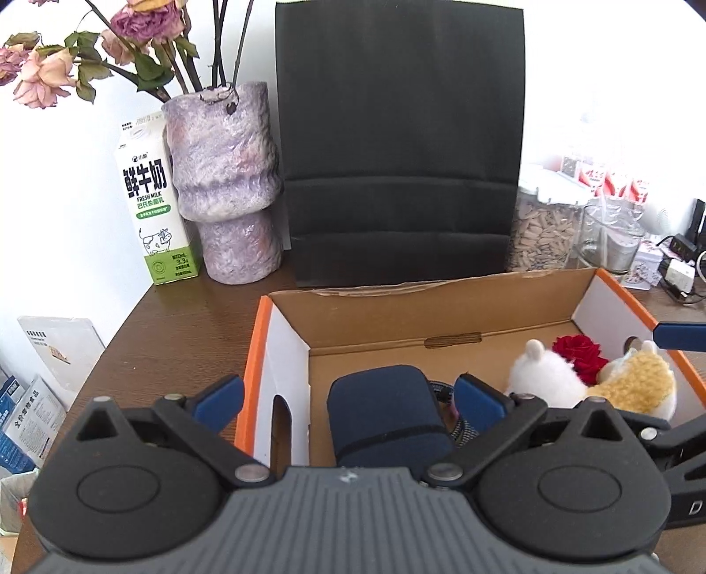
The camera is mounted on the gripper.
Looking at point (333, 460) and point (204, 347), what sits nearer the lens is point (333, 460).
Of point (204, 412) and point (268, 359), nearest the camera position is point (204, 412).
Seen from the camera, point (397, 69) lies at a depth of 10 inches.
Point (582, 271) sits 11 inches from the camera.
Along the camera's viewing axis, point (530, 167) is 15 inches out.
